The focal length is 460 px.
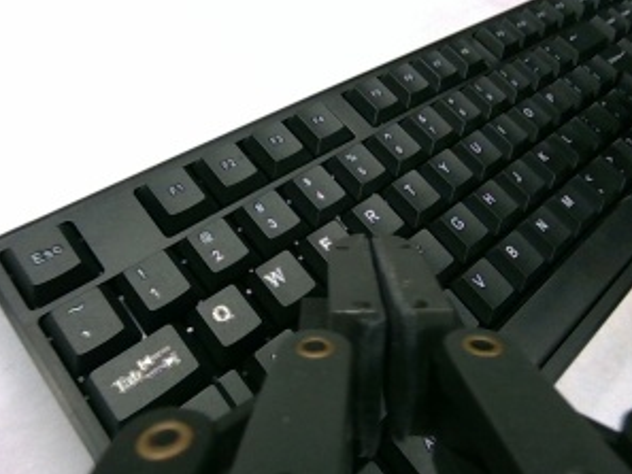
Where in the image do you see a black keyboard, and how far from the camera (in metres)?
(477, 166), 0.171 metres

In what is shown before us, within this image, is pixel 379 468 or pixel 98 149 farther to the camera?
pixel 98 149

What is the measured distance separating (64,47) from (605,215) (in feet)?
0.74

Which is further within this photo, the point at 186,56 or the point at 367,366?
the point at 186,56

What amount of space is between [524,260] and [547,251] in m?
0.01

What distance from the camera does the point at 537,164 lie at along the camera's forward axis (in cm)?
17.7

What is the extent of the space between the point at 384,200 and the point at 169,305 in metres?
0.07

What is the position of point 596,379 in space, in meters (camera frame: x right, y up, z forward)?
(0.098, -0.050, 0.157)

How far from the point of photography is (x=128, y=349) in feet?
0.38

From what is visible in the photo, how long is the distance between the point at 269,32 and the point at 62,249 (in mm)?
146

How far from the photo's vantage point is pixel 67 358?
114 millimetres

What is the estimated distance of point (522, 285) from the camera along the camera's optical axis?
150 millimetres

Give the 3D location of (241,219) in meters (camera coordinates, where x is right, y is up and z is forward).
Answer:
(-0.022, 0.005, 0.140)

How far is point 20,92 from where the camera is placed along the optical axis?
17.5 centimetres

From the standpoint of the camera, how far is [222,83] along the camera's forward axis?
7.77 inches

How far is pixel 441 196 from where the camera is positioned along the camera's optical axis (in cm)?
16.2

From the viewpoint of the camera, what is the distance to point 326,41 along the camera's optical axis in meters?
0.23

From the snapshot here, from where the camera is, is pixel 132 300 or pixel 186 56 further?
pixel 186 56
